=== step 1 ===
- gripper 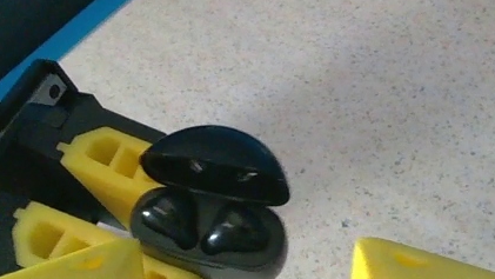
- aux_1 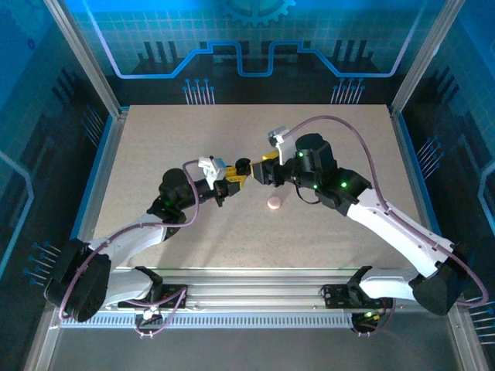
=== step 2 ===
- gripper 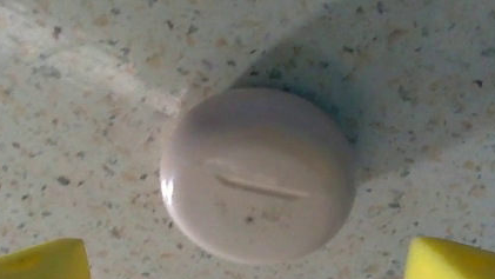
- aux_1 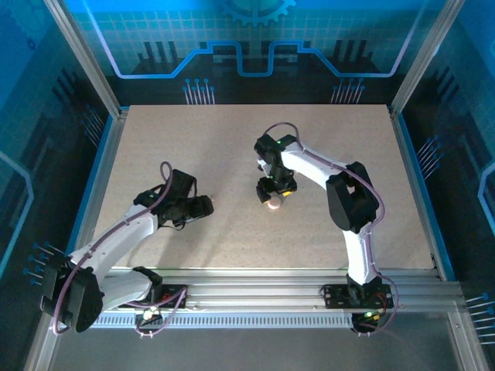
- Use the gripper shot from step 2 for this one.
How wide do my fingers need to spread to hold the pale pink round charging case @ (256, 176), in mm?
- 47 millimetres
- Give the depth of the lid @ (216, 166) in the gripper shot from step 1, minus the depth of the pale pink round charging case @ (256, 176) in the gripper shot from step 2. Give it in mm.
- 29 millimetres
